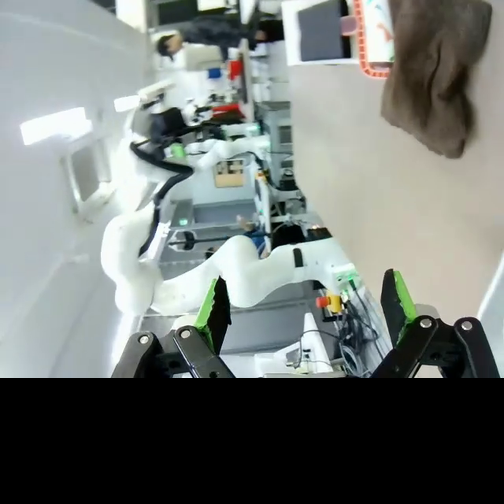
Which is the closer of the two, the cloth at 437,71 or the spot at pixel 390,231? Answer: The cloth at 437,71, it seems.
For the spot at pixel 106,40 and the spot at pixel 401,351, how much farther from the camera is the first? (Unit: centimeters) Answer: Just about 312 centimetres.
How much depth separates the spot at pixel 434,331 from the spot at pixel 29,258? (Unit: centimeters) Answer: Approximately 157 centimetres.
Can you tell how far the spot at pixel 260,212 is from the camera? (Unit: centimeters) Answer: I'd say 258 centimetres.
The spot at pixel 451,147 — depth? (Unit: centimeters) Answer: Somewhere near 20 centimetres.
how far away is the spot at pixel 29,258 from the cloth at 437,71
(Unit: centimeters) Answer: Looks like 235 centimetres.
